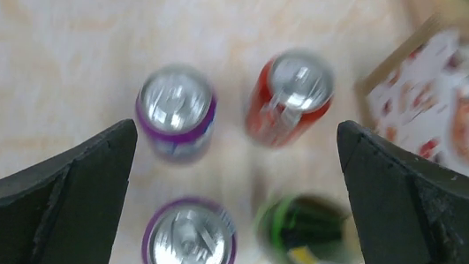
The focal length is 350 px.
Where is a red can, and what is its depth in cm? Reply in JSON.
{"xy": [292, 95], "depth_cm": 27.4}
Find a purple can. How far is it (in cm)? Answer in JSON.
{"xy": [190, 235], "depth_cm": 22.1}
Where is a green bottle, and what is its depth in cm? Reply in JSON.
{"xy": [307, 235], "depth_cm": 22.1}
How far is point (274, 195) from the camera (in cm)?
35.3
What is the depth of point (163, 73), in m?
0.271
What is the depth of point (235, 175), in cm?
35.7
